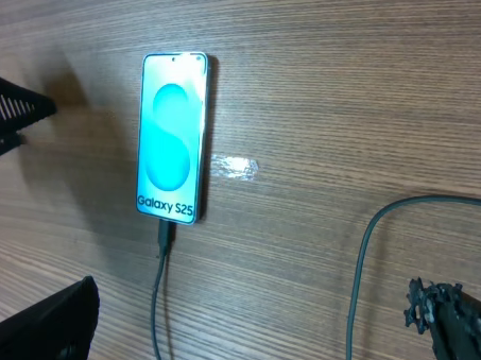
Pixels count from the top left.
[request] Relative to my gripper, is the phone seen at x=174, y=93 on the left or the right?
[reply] Easy: left.
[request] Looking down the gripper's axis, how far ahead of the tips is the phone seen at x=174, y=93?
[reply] It's 0.227 meters.
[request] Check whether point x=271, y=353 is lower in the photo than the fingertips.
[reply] Yes.
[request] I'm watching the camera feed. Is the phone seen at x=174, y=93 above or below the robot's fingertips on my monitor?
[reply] In the frame, the phone seen at x=174, y=93 is above the robot's fingertips.
